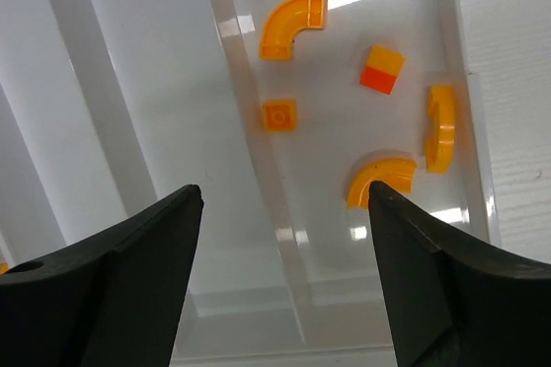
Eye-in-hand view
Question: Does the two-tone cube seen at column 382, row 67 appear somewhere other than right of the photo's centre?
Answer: No

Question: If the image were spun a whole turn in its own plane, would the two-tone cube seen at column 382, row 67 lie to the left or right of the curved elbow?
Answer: Right

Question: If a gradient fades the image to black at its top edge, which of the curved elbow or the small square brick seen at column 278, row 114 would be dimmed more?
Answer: The curved elbow

